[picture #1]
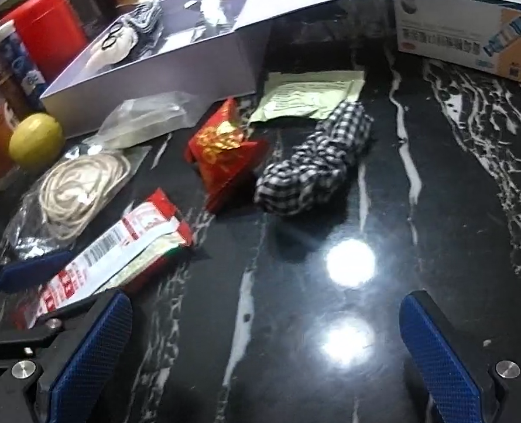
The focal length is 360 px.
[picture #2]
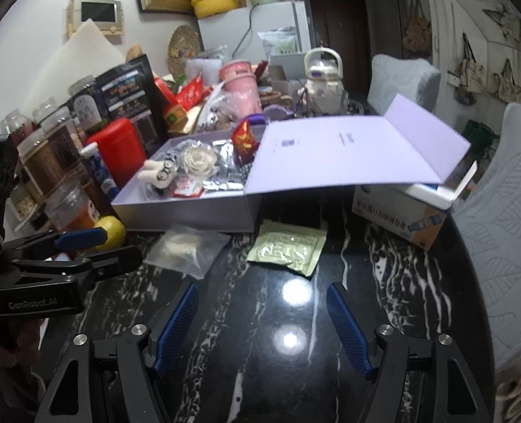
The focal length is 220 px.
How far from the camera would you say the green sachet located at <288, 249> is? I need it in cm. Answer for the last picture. About 23.9 centimetres from the camera.
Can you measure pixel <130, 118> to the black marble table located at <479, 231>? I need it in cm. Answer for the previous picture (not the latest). Just about 24.2 centimetres.
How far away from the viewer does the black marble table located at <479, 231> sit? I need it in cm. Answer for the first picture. 15.5 centimetres from the camera.
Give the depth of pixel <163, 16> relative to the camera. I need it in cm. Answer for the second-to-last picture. About 44.2 centimetres.
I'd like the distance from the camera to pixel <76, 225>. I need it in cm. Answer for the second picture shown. I'd say 25.9 centimetres.
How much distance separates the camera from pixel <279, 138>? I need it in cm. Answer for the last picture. About 32.7 centimetres.
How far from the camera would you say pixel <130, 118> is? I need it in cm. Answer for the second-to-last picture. The depth is 25.2 centimetres.
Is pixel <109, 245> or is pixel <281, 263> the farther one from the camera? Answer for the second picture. The more distant is pixel <109, 245>.
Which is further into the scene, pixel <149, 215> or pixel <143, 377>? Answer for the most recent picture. Pixel <149, 215> is further away.
